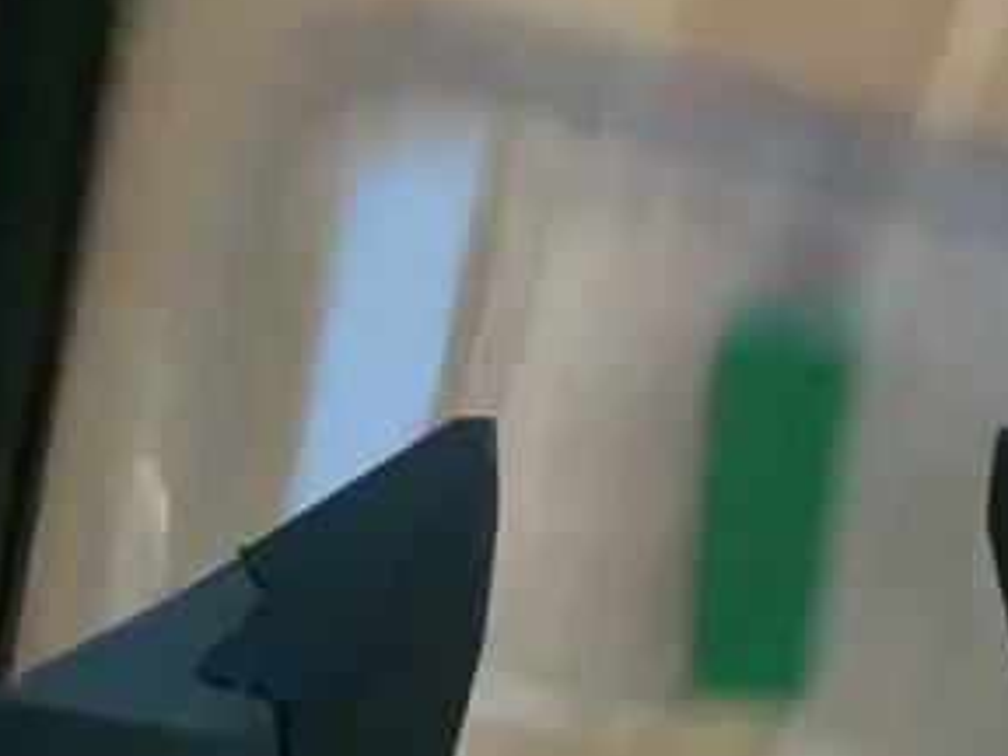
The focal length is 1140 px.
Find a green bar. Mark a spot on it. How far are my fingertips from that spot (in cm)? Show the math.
Where the fingertips would meet: pixel (752, 474), depth ~ 11.0 cm
Green bar: pixel (771, 505), depth ~ 23.0 cm
Ahead = object depth - fingertip depth = 23.0 - 11.0 = 12.0 cm
Right of the fingertips ~ 1.5 cm
Down from the fingertips ~ 2.7 cm
Total distance = sqrt(ahead**2 + right**2 + down**2) = sqrt(12.0**2 + 1.5**2 + 2.7**2) = 12.4 cm
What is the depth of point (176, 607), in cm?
6.8
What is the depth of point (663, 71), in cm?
22.0
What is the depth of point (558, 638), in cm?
24.1
